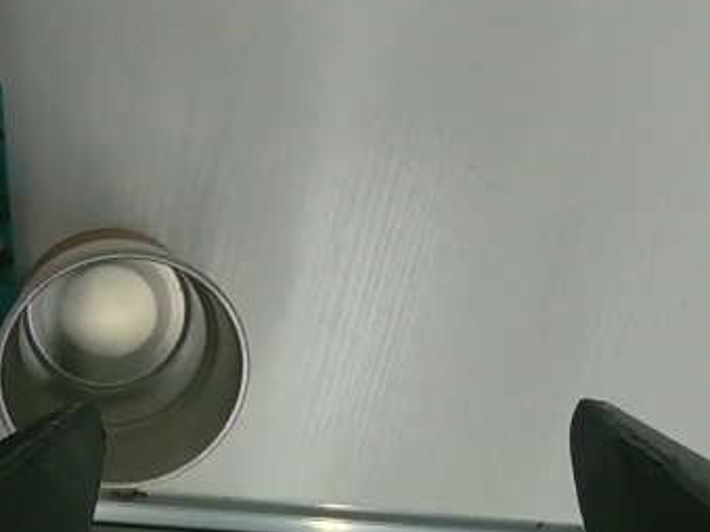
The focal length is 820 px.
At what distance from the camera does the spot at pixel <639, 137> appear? 39.0 cm.
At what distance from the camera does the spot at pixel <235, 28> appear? 31.9 cm.
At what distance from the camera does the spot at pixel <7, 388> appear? 24.6 cm.
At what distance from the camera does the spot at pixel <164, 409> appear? 29.9 cm.
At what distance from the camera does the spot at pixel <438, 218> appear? 36.4 cm.
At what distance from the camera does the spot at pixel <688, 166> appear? 40.3 cm.
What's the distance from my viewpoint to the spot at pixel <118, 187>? 31.6 cm.
